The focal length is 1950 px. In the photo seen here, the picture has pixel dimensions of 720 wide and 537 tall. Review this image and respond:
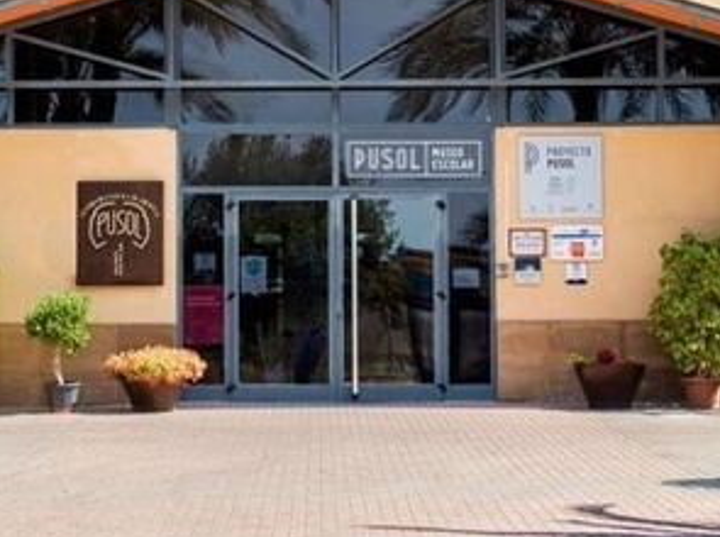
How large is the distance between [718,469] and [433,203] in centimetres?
717

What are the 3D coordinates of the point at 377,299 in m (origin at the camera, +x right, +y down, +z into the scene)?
(0.19, 0.33, 21.30)

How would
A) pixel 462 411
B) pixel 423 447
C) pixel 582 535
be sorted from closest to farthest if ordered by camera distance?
1. pixel 582 535
2. pixel 423 447
3. pixel 462 411

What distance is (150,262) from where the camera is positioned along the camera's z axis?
69.3 feet

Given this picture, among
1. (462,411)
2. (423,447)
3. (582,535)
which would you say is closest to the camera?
(582,535)

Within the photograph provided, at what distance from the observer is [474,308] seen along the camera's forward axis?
21374mm

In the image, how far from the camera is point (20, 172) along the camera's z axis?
21041 mm

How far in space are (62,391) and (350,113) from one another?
4.29 m

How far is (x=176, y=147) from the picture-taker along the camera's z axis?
69.3ft

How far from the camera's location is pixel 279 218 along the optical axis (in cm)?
2126

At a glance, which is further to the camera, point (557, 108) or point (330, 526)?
point (557, 108)

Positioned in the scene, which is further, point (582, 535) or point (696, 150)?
point (696, 150)

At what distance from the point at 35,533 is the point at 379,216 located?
1029cm

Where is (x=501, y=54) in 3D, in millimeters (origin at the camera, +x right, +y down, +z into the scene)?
(1544, -2328, 21140)

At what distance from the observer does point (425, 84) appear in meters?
21.2

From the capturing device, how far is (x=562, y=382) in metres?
21.3

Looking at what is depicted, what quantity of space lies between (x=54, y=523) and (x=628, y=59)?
36.7ft

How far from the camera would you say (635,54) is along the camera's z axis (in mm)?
21251

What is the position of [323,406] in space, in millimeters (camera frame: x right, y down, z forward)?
(-391, 1472, 20946)

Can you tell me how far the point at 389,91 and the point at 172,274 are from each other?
309 centimetres

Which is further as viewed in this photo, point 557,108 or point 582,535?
point 557,108

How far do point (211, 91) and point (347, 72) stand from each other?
1504 mm

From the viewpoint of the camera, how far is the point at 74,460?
15834 millimetres
